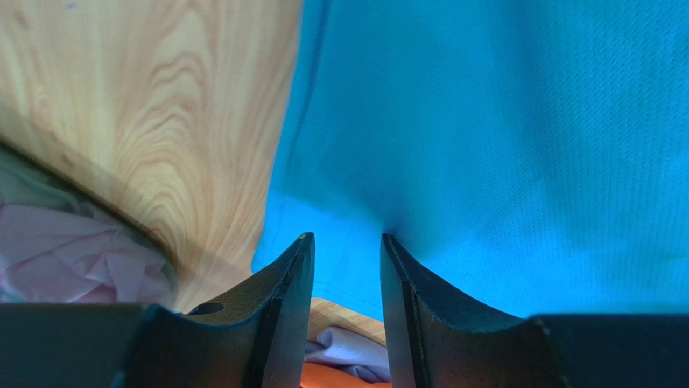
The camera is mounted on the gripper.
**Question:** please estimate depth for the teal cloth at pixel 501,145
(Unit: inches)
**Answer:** 4.4 inches

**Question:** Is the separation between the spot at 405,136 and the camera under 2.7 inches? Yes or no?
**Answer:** No

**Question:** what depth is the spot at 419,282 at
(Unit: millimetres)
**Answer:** 90 millimetres

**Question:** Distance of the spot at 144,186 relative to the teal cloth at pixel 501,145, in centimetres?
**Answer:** 19.3 centimetres

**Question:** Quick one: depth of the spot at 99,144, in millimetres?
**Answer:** 189 millimetres

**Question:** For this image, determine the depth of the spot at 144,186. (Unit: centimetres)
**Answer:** 20.4 centimetres

